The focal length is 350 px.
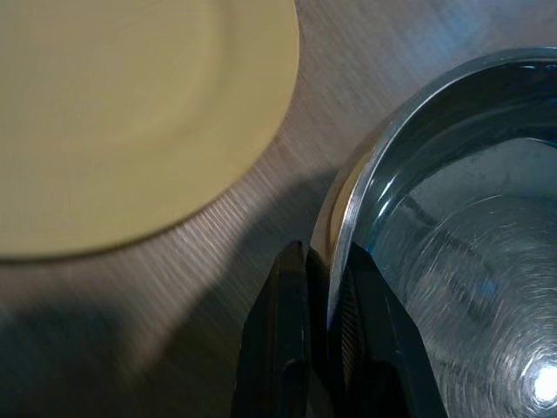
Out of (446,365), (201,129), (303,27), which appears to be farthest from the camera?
(303,27)

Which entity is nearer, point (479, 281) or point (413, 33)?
point (479, 281)

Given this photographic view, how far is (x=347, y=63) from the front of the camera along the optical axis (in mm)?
196

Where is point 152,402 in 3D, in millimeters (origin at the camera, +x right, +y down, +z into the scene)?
(-47, 72, 128)

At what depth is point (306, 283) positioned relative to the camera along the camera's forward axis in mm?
78

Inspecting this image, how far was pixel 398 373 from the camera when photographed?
6.2 centimetres

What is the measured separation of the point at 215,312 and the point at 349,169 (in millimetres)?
86

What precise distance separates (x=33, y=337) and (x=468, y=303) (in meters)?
0.15

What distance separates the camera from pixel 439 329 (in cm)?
12.3

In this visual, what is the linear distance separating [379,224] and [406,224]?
0.01 meters

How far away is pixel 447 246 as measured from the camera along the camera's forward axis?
5.24 inches

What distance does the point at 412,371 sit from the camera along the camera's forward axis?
0.06m

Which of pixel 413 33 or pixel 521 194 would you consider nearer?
pixel 521 194

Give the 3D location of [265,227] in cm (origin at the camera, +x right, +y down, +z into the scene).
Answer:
(-0.7, 1.0, 15.7)

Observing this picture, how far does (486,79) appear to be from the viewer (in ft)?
0.34

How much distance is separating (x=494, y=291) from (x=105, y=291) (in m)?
0.15

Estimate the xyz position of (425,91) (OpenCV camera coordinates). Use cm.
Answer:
(3.8, -3.0, 9.3)

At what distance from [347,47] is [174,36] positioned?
0.315 ft

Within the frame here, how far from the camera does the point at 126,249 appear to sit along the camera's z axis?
0.13m

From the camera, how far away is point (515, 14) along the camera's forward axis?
0.28 m

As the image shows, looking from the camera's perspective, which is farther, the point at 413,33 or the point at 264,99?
the point at 413,33

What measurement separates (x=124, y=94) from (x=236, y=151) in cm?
5.4

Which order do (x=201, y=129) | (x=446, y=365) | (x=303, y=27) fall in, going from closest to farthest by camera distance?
(x=446, y=365) → (x=201, y=129) → (x=303, y=27)
